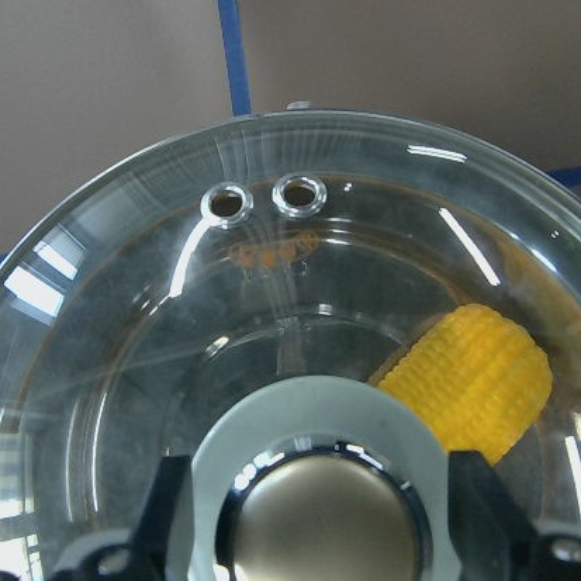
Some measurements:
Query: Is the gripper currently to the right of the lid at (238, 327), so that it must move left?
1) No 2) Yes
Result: 2)
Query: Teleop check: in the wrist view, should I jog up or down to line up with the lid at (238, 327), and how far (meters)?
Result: 0.015 m up
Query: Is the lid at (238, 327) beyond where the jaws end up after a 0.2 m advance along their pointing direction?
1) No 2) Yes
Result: 1)
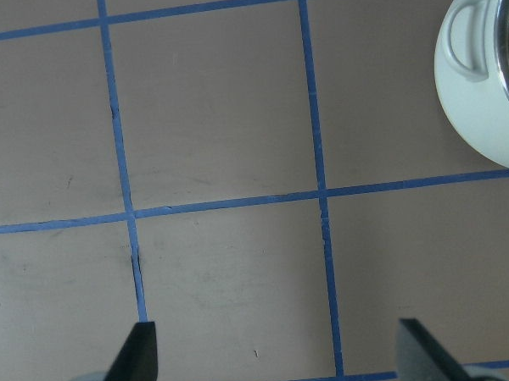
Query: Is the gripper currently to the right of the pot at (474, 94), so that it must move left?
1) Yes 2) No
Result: 2)
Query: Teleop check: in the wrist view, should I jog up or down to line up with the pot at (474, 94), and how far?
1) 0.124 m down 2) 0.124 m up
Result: 2)
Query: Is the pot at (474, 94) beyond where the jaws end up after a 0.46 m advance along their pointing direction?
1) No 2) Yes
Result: 1)
